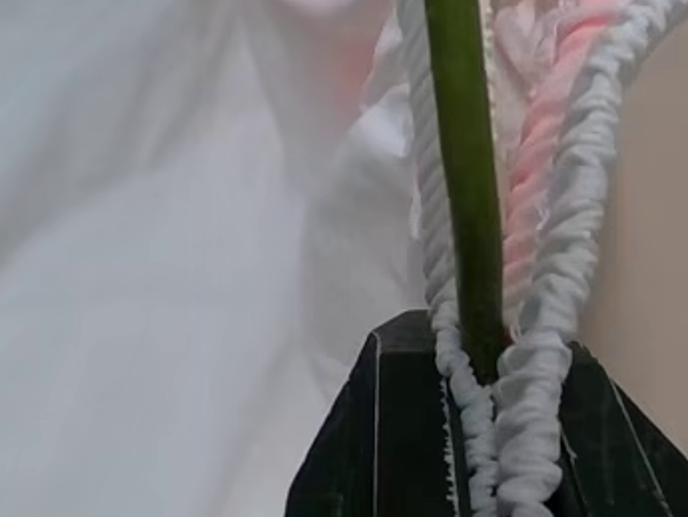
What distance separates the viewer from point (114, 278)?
0.674ft

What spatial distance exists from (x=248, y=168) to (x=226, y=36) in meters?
0.041

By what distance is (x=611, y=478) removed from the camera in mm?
59

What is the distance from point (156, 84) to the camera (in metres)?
0.225

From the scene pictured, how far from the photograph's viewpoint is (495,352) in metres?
0.069

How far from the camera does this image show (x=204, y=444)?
197 mm

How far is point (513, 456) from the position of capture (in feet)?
0.204

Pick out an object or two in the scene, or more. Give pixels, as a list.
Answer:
- hanger wire (451, 112)

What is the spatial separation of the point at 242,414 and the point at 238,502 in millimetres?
21

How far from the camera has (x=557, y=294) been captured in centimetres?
6.8

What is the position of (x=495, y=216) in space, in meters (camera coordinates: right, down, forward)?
(0.013, -0.004, 0.068)

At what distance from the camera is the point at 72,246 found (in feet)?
0.681

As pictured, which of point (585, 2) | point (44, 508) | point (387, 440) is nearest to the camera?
point (387, 440)

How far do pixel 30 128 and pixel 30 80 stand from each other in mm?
15

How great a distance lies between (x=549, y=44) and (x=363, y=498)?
5.9cm

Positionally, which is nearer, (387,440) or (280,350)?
(387,440)

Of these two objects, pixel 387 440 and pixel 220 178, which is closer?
pixel 387 440

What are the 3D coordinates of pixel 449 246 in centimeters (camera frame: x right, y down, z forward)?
(1.0, -0.1, 7.2)
